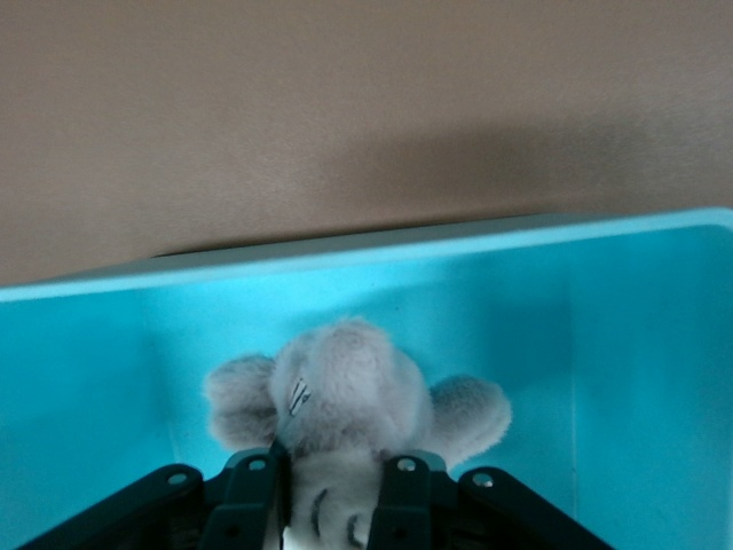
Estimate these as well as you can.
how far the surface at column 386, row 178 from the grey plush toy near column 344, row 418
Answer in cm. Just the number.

11.8

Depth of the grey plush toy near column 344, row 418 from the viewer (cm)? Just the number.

13.3

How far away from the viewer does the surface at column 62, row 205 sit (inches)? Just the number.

8.7

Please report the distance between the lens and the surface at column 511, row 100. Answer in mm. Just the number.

198

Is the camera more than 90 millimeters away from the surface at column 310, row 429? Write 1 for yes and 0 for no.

1

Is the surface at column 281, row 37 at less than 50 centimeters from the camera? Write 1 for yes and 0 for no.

1

